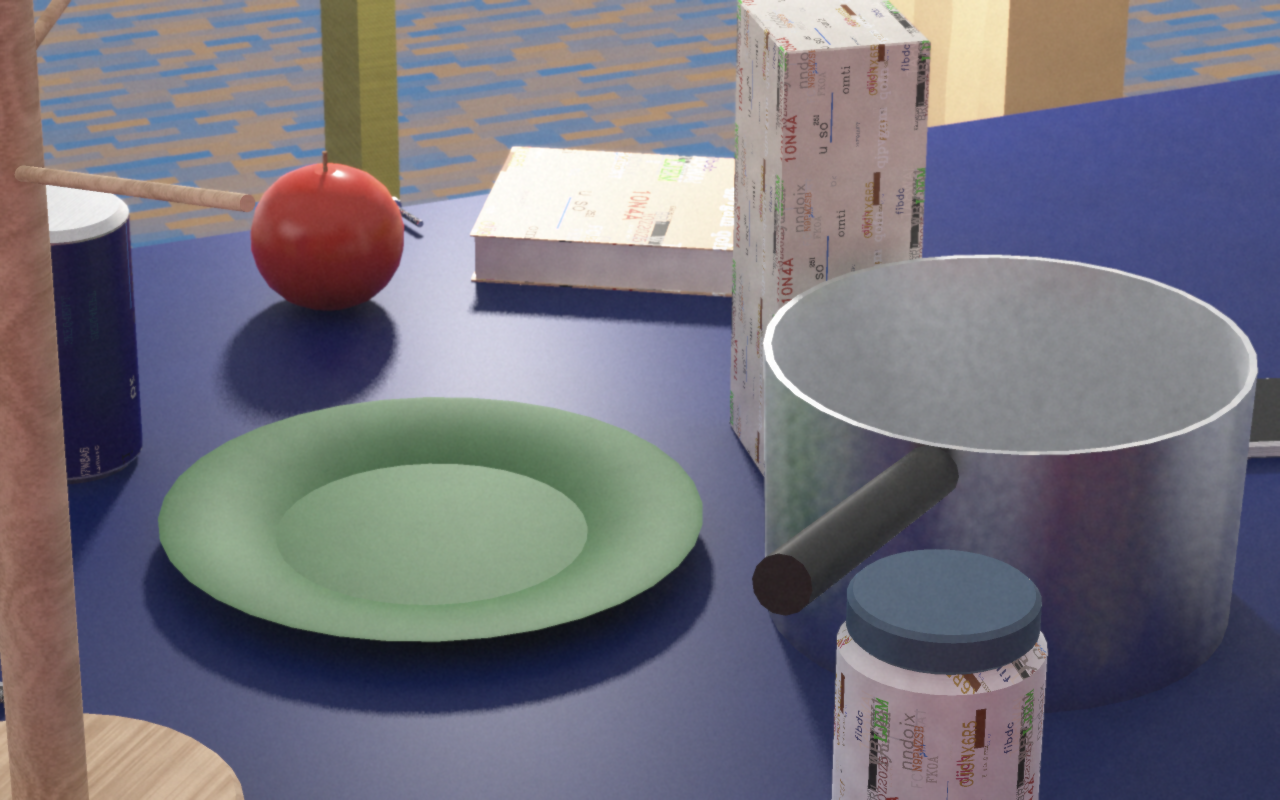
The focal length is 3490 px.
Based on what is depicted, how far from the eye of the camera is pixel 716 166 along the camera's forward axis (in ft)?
6.093

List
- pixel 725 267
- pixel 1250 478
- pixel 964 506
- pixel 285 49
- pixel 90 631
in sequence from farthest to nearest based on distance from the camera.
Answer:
1. pixel 285 49
2. pixel 725 267
3. pixel 1250 478
4. pixel 90 631
5. pixel 964 506

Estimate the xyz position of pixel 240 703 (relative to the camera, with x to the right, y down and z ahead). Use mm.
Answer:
(-159, 120, 1386)

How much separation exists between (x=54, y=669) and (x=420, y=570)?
25.9 cm

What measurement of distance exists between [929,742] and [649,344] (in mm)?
571

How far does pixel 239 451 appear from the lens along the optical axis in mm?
1565

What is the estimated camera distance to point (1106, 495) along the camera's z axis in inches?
52.90

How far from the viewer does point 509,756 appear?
53.14 inches

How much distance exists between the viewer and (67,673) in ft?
4.120

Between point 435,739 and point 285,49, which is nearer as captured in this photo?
point 435,739

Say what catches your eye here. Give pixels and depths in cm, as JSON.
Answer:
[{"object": "box", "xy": [819, 163], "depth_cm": 149.7}, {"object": "jar", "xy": [939, 681], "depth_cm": 115.5}]

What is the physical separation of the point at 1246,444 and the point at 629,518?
27.3cm

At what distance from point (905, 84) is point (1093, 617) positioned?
26.1 cm

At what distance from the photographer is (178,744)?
52.33 inches

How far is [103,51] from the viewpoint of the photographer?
496.6 cm

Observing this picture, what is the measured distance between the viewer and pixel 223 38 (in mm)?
5020

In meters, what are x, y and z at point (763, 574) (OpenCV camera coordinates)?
(0.042, 0.060, 1.193)

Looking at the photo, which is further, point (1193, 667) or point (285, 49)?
point (285, 49)
